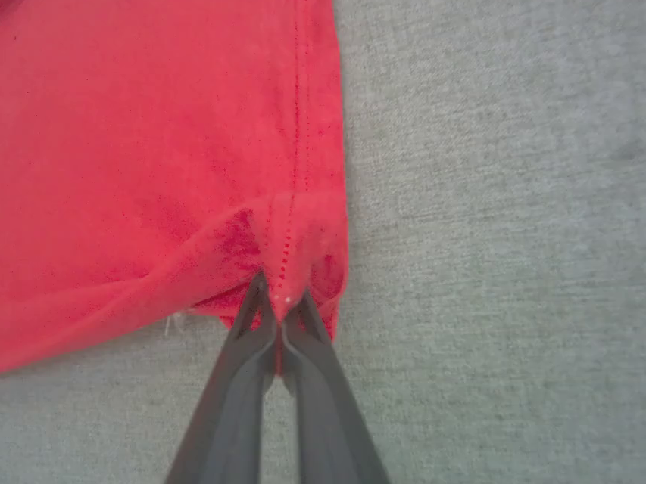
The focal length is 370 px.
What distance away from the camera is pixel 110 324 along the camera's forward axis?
14.0 centimetres

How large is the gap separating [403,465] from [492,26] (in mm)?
140

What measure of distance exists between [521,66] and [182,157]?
12.6 cm

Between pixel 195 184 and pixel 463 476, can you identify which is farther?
pixel 195 184

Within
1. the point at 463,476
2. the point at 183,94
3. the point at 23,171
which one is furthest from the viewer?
the point at 23,171

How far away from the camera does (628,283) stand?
0.106m

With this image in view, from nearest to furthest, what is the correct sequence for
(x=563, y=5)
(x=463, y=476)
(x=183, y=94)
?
(x=463, y=476) < (x=563, y=5) < (x=183, y=94)

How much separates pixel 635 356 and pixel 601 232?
1.27 inches

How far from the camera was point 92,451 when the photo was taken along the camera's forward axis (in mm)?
141

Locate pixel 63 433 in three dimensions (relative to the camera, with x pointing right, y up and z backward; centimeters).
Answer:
(-11.3, -8.5, -14.6)

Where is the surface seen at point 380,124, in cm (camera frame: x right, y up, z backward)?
(1.9, 4.0, -13.3)

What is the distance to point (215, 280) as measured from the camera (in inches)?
4.91

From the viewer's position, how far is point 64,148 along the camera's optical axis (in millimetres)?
180

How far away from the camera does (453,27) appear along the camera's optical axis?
0.443 feet

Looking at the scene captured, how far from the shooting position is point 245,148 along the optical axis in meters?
0.144

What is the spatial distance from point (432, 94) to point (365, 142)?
0.085 feet

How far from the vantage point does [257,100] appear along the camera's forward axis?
14.8cm

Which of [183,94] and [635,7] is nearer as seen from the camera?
[635,7]

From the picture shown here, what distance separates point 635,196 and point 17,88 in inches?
11.84

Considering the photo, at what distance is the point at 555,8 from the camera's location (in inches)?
5.03

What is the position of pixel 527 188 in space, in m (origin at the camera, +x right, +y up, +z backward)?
(0.058, 0.015, -0.116)

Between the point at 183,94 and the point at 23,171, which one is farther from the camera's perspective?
the point at 23,171

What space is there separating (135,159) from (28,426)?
0.135 metres
